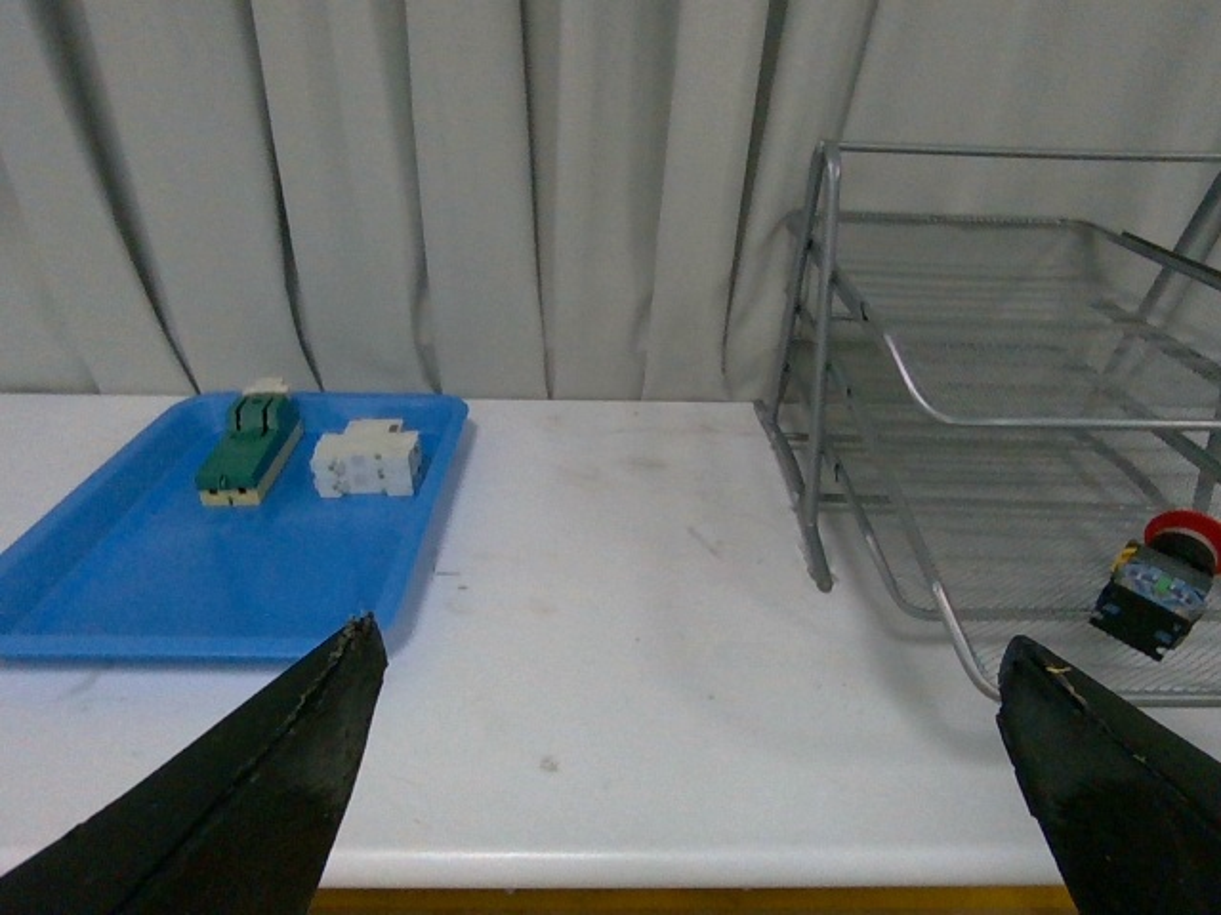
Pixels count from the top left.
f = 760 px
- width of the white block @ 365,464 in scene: 8.2 cm
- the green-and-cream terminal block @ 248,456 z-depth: 59.3 cm
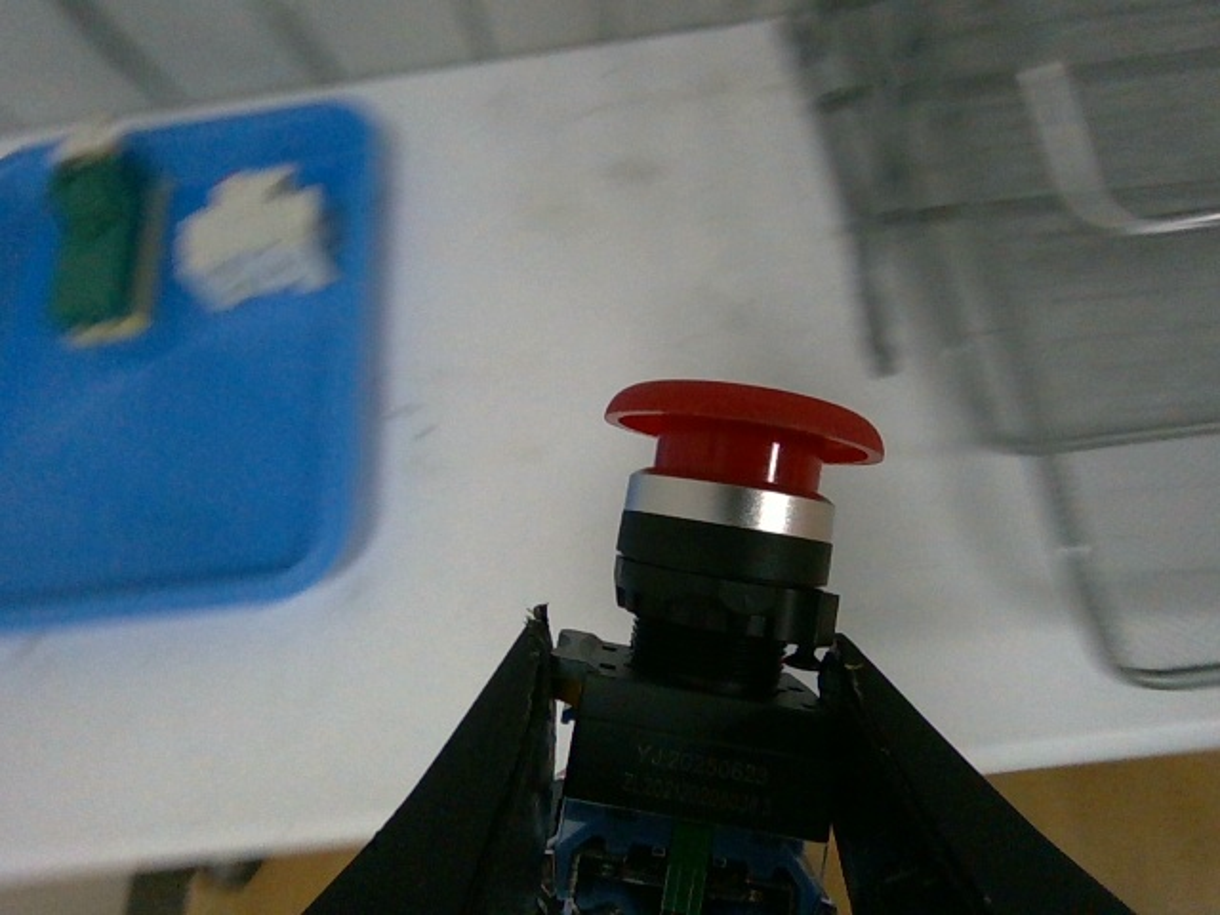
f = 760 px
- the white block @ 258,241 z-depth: 41.3 cm
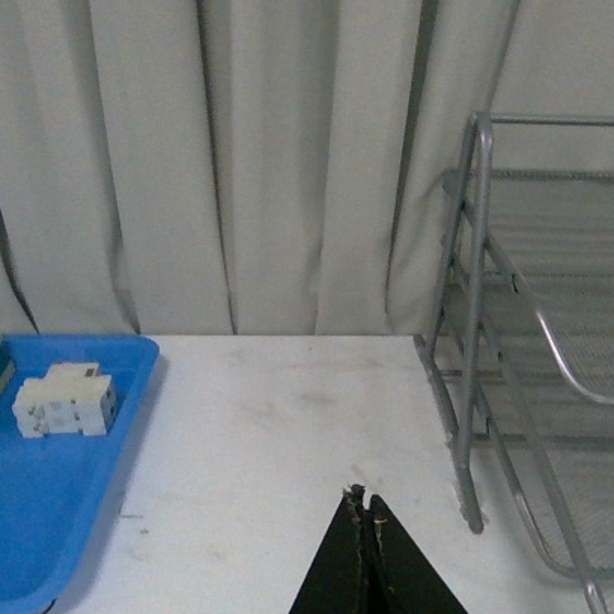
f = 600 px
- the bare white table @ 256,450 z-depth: 52.1 cm
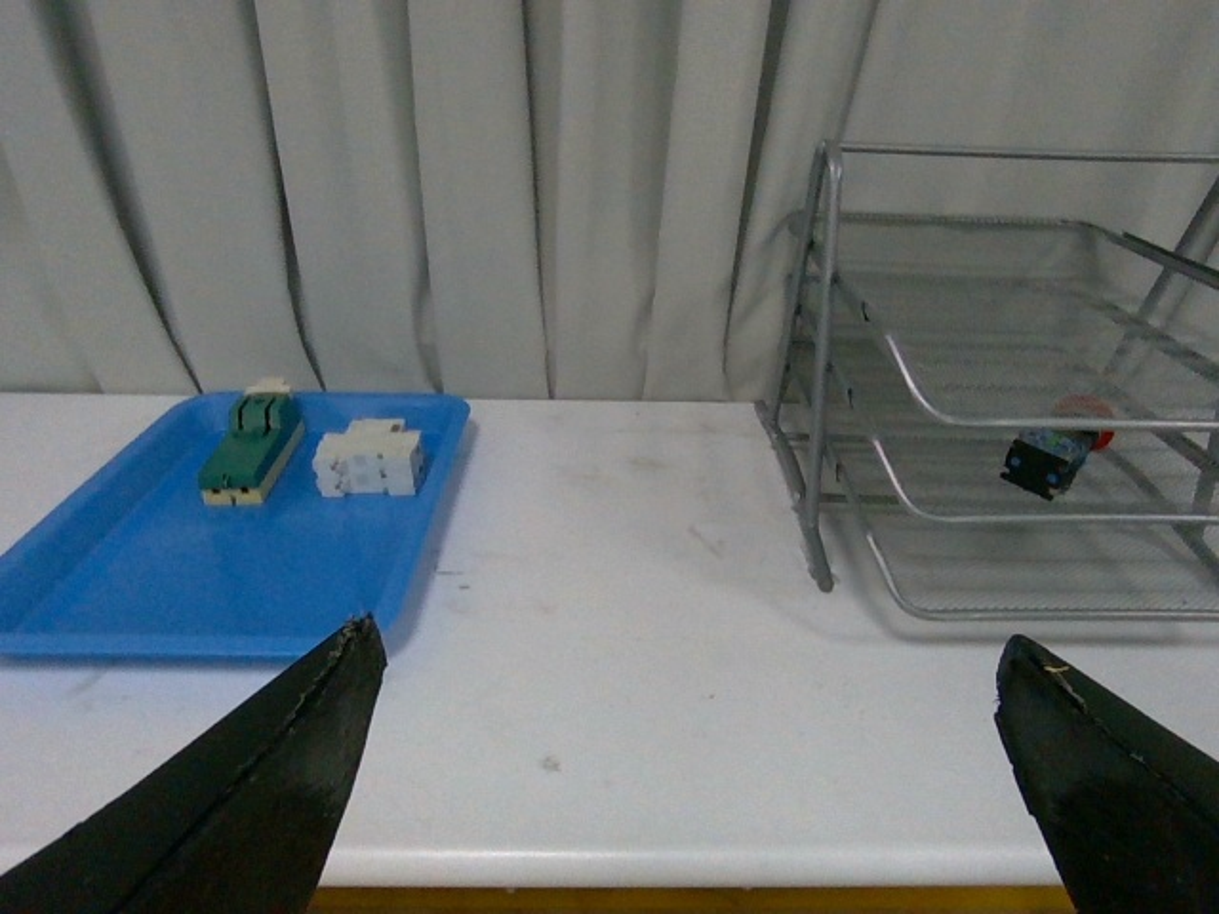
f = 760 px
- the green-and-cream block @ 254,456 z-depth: 59.3 cm
